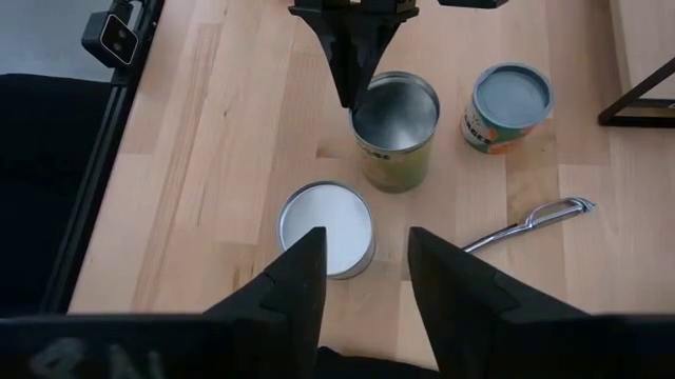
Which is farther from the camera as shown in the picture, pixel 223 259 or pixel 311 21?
pixel 223 259

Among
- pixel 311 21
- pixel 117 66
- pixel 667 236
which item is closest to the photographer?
pixel 311 21

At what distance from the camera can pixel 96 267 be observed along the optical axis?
1.164ft

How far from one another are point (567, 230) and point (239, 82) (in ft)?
1.218

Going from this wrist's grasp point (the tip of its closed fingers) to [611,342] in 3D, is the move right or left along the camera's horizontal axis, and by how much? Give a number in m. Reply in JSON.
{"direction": "right", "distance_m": 0.020}

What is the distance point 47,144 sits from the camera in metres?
0.545

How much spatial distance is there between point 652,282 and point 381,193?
0.241 metres

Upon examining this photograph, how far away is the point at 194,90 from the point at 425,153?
0.285 meters

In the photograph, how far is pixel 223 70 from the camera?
16.04 inches

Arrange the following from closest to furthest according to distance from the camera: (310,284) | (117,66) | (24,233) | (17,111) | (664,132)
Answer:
1. (310,284)
2. (664,132)
3. (117,66)
4. (24,233)
5. (17,111)

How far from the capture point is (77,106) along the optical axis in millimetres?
560

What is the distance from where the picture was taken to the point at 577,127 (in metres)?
0.334

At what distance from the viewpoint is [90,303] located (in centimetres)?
34.5

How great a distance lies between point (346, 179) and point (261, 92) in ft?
0.479

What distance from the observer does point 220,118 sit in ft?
1.273

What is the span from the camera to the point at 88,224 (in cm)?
36.9

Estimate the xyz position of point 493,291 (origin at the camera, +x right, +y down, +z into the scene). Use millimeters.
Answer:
(30, 19, 65)

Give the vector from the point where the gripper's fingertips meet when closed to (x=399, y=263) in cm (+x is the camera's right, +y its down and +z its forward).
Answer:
(5.0, 4.9, 20.9)

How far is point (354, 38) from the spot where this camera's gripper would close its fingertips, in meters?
0.169

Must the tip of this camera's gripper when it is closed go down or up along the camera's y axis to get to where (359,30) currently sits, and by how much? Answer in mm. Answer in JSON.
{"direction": "up", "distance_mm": 122}

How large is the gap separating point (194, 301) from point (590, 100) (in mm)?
440

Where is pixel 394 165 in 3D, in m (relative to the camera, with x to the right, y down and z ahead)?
(0.049, -0.020, 0.273)

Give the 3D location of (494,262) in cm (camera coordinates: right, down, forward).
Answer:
(14.5, 6.5, 30.8)

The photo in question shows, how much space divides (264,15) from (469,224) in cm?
34.5

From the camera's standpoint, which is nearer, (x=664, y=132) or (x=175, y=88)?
(x=664, y=132)

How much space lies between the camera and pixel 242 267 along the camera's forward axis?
33.5cm

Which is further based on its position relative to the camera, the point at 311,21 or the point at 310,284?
the point at 311,21
